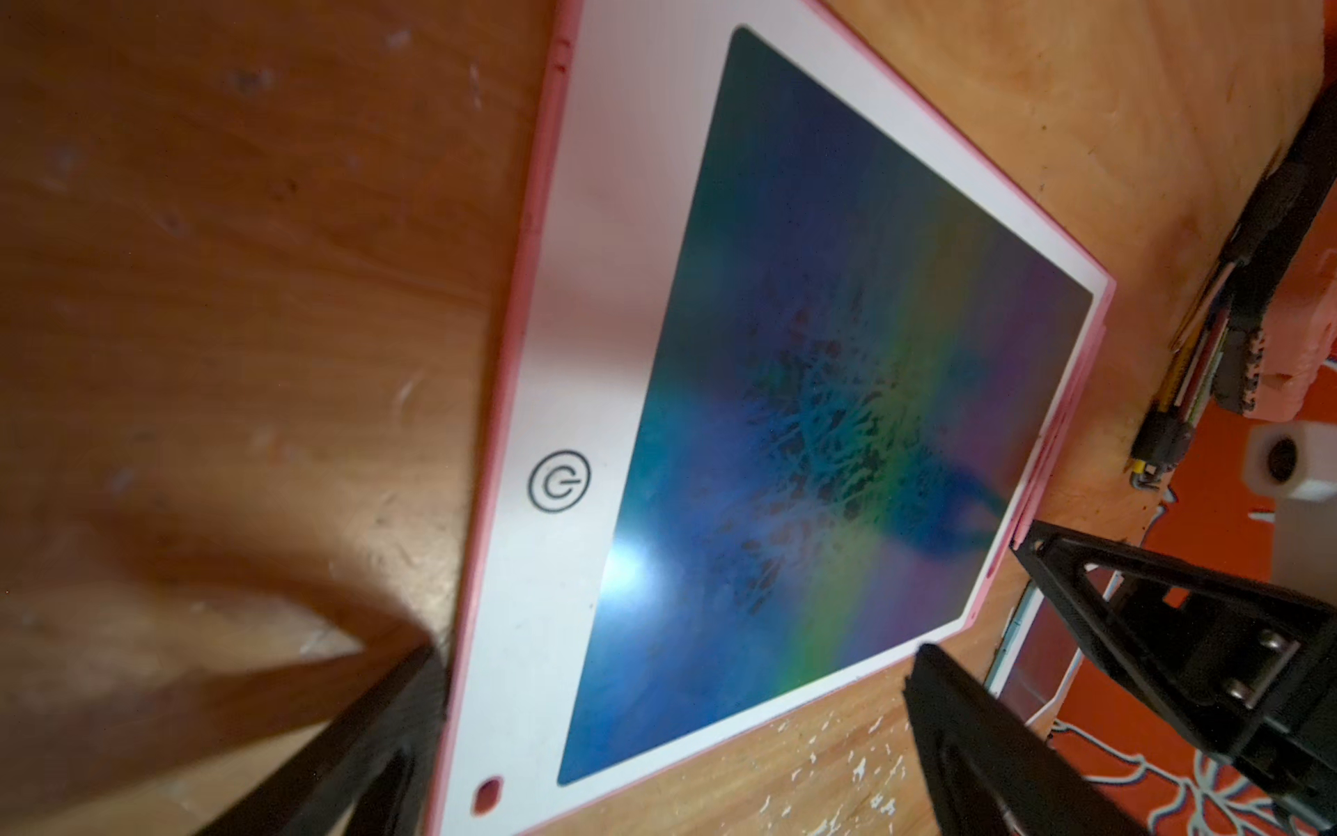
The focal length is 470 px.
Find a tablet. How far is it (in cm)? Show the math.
Location: (805, 311)
Opposite edges: (738, 733), (852, 37)
Apparent size = sqrt((852 - 738)^2 + (733 - 37)^2) = 705 px
Actual size: about 19.7 cm
Distance from the camera = focal length * actual size / apparent size = 470 * 19.7 / 705 = 13.1 cm
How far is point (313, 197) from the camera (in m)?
0.063
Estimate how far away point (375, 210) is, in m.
0.067
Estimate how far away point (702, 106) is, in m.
0.088
